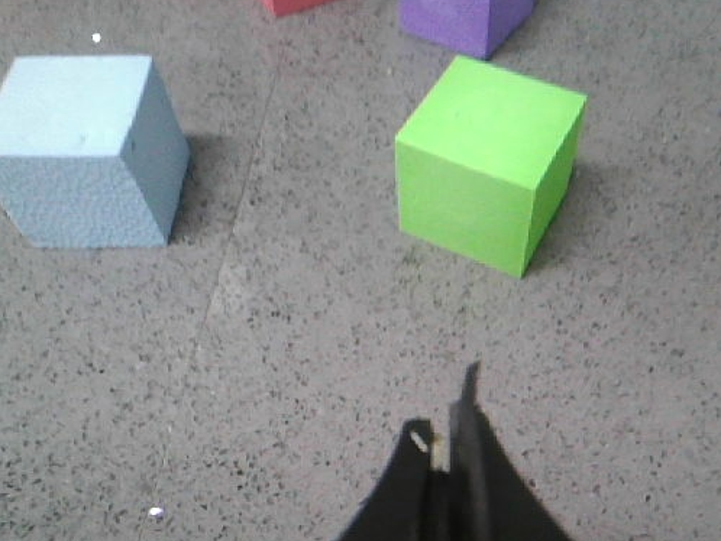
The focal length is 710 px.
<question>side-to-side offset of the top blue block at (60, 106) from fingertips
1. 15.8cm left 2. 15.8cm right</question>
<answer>1. 15.8cm left</answer>
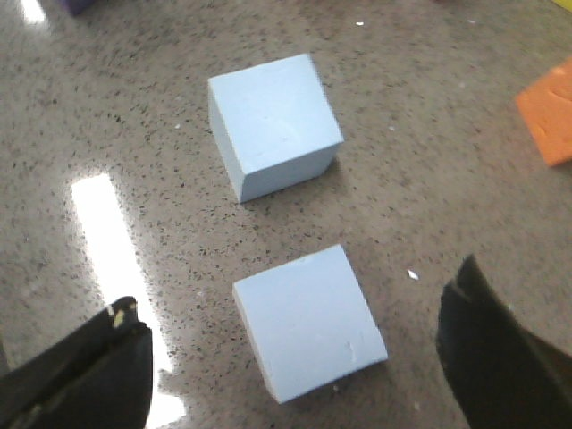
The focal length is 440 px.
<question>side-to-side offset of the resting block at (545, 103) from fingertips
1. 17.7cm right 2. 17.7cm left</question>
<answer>1. 17.7cm right</answer>
